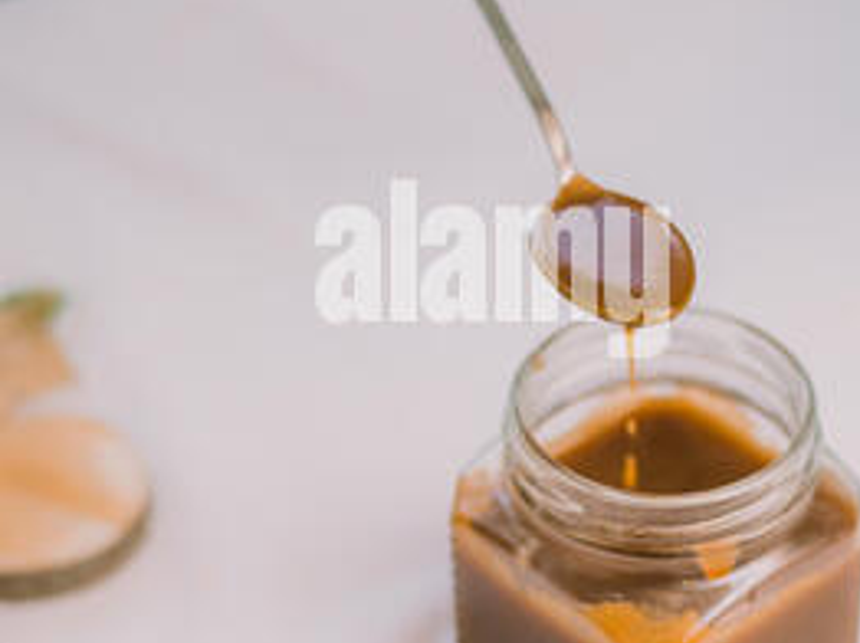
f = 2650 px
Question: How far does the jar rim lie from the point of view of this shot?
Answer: approximately 44.3 centimetres

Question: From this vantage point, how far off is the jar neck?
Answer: approximately 44.3 centimetres

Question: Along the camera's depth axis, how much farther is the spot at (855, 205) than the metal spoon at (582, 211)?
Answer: approximately 9.7 centimetres

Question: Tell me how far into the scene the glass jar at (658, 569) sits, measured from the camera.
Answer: approximately 44.9 centimetres

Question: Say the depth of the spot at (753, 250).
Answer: approximately 57.9 centimetres

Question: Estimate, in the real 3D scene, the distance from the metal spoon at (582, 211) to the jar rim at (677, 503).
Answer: approximately 7.5 centimetres

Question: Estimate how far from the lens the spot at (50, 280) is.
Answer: approximately 58.3 centimetres

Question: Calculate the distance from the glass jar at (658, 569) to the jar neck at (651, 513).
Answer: approximately 1.1 centimetres

